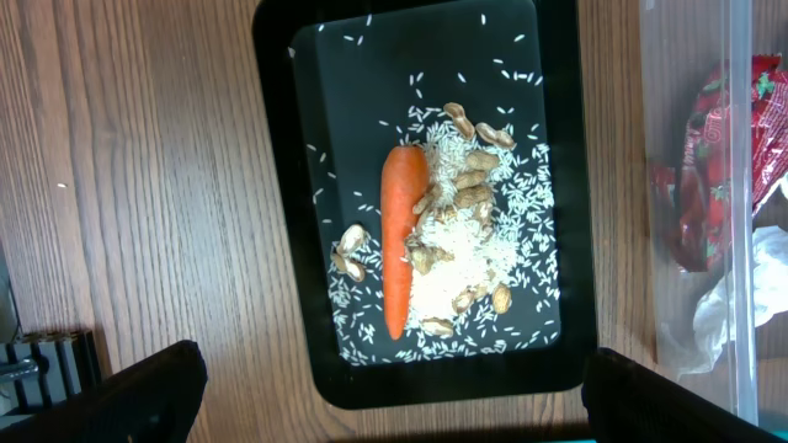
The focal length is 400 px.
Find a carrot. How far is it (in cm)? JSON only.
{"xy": [406, 170], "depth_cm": 25.5}
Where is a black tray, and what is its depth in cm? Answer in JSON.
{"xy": [543, 369], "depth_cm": 29.5}
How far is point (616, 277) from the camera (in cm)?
28.7
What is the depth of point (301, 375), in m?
0.312
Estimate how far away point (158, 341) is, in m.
0.314
